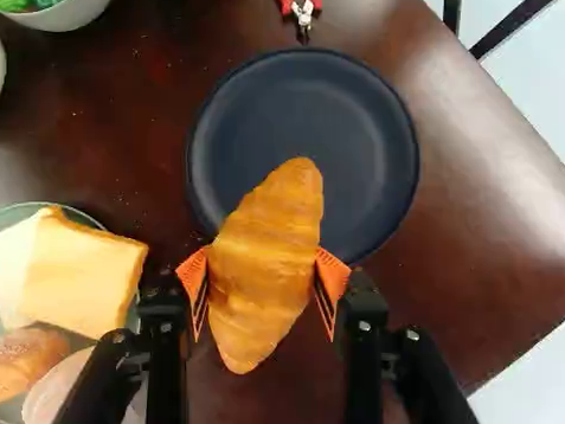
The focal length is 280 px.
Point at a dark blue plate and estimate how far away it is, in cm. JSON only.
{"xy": [367, 141], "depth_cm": 31.9}
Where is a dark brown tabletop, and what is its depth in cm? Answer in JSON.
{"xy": [509, 224], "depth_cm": 30.7}
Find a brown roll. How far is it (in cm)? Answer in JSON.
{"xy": [0, 373], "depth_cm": 27.5}
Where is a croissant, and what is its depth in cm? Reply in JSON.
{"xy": [265, 261], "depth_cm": 15.0}
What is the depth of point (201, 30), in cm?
34.7
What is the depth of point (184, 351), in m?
0.13
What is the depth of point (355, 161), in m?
0.32
